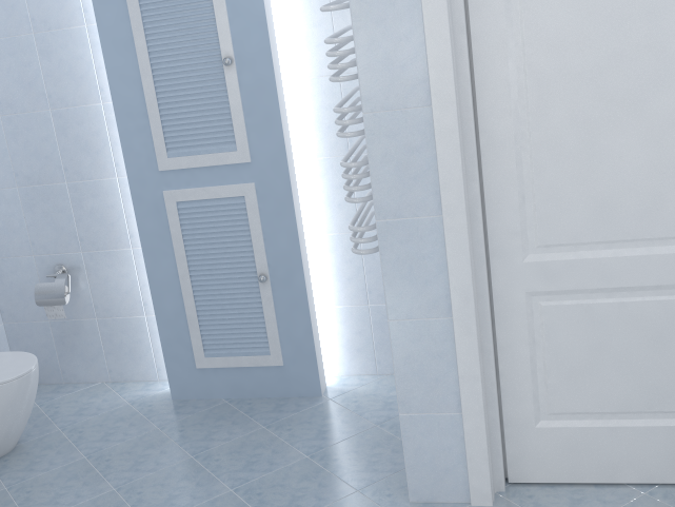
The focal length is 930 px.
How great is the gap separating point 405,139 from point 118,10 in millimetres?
1501

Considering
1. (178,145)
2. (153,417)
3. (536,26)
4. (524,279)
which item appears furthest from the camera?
(153,417)

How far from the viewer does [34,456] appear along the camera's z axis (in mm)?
3815

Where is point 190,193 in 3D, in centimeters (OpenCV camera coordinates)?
(-61, -25, 383)

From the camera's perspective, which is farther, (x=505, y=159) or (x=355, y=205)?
(x=355, y=205)

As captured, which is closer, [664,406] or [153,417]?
[664,406]

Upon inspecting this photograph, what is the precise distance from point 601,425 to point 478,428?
1.34 ft

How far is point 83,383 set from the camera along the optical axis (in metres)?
4.48

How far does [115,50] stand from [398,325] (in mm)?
1666

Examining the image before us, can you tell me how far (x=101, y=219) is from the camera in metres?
4.18

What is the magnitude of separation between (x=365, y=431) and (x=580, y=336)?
1.04 meters

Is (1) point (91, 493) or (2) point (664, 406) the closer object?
(2) point (664, 406)

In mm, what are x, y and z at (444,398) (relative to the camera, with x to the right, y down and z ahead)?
(344, 469, 3045)

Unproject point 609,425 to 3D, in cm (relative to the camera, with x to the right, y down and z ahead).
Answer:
(88, 56, 309)

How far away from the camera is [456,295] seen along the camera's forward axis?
2.91m

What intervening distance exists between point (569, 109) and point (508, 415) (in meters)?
1.03

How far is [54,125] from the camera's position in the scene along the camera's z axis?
4074 millimetres

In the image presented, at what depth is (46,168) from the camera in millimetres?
4146

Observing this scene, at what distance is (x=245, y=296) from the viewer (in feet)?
12.9

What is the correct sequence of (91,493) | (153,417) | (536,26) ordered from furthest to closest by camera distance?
(153,417)
(91,493)
(536,26)

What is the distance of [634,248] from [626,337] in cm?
29

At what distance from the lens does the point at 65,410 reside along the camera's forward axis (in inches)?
166

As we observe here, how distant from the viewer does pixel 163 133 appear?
12.4 feet
